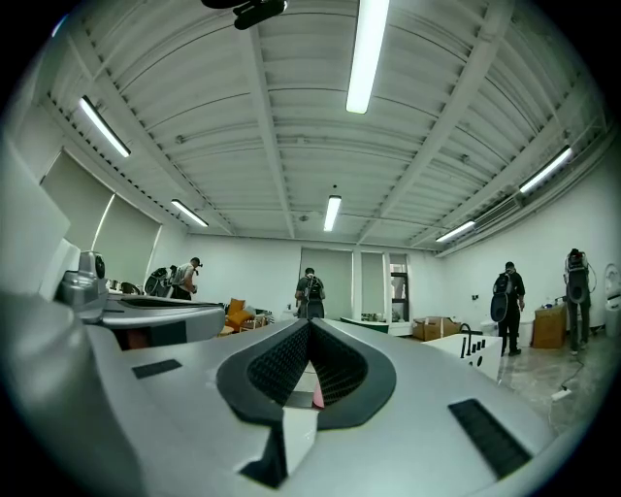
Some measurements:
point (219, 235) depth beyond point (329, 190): 1.81m
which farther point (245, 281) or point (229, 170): point (245, 281)
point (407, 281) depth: 4.13m
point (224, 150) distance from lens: 1.65m
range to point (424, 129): 1.15m
